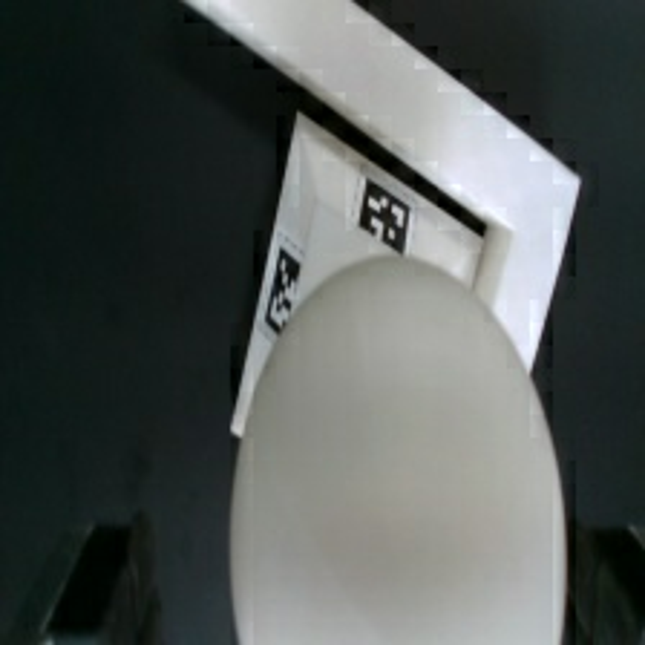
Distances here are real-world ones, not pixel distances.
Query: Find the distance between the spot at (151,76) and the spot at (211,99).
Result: 2.6 cm
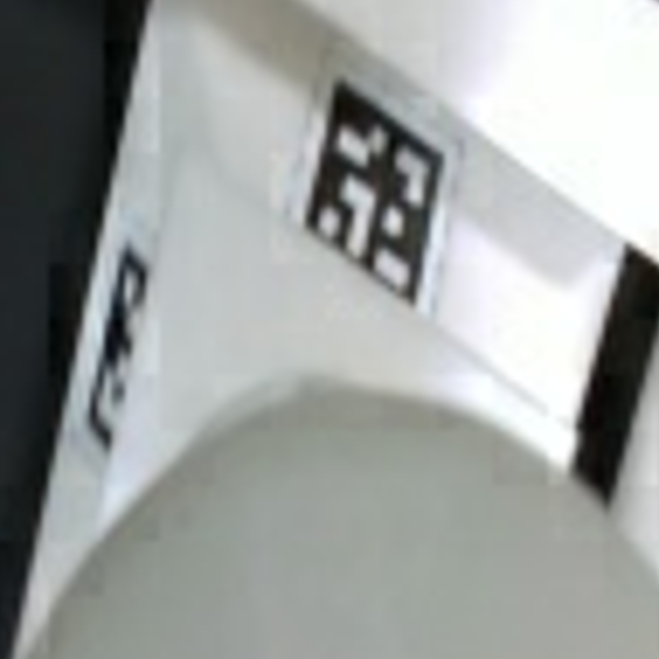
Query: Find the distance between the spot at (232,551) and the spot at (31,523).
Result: 14.7 cm
